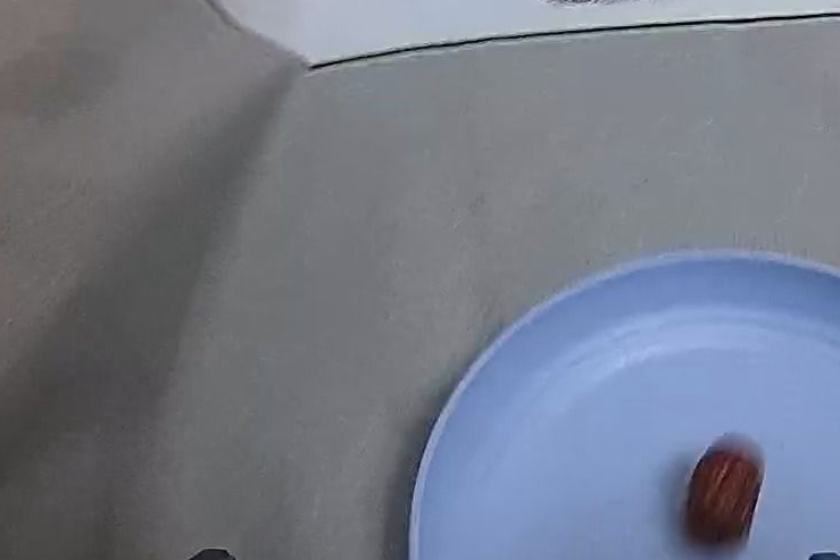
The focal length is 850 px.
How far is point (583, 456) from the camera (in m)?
0.260
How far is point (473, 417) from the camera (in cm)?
25.3
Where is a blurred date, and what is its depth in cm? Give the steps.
Position in the image: (723, 492)
Endpoints: (706, 550), (736, 437)
Size in pixels = √((736 − 706)² + (550 − 437)²) = 117 px
Physical size ≈ 3.5 cm
Distance = focal length × physical size / size in pixels = 850 × 3.5 / 117 = 25.4 cm
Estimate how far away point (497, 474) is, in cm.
25.2
